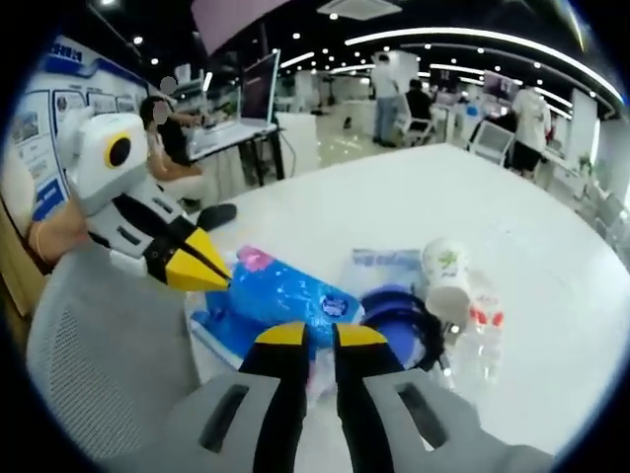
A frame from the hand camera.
Input: Tell which is farther away: the spot at (380,115) or the flat pale-blue packet seen at (221,329).
Output: the spot at (380,115)
Input: How much distance separates the camera from the spot at (200,369)?
Output: 183 millimetres
Input: What depth does the camera see the spot at (225,219) at?
Output: 418 millimetres
Input: What is the distance between the spot at (292,285) and the flat pale-blue packet seen at (221,329), measured point to point?
Output: 67 millimetres
Input: Which lies at the greater depth: the spot at (141,228) or the spot at (296,91)?
Output: the spot at (296,91)
